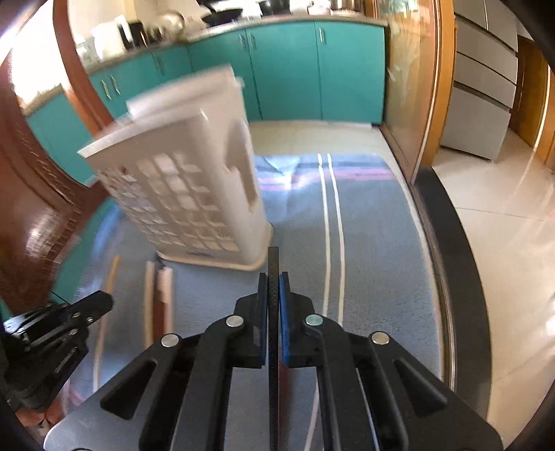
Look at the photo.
> What's the distance between the point at x=361, y=249 and the point at x=401, y=197? Give it in inches. No need to be exact. Just the number.
4
> What distance separates the point at x=287, y=335 from the camera? Give it in inches. No need to be exact. Just the number.
3
> Check whether the distance from the camera to the point at x=361, y=249 exceeds 5 in.
yes
> Depth reading at the point at x=275, y=195? Give it in inches. No need to be exact. Just the number.
10
> Need to know the nearer one: the point at x=401, y=197 or the point at x=330, y=150.
point at x=401, y=197
> i need the depth for the point at x=136, y=335
Give it in inches. No need to be exact. Just the number.
6
